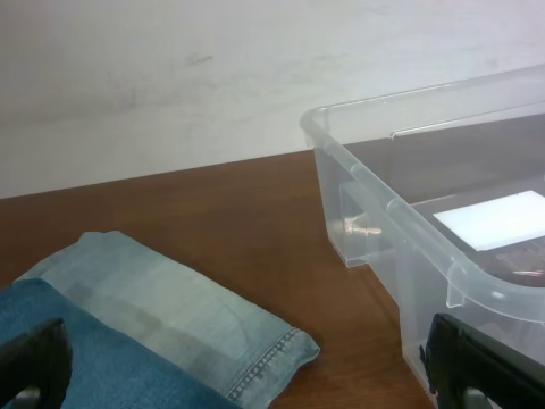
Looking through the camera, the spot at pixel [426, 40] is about 57.5 centimeters away.
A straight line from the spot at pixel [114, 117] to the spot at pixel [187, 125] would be 11.8 centimeters long.
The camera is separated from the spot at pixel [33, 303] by 23.9 centimeters.
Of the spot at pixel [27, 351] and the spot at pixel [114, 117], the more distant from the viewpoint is the spot at pixel [114, 117].
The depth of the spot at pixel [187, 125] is 59.8 centimeters.
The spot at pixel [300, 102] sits 60.0 centimeters from the camera.
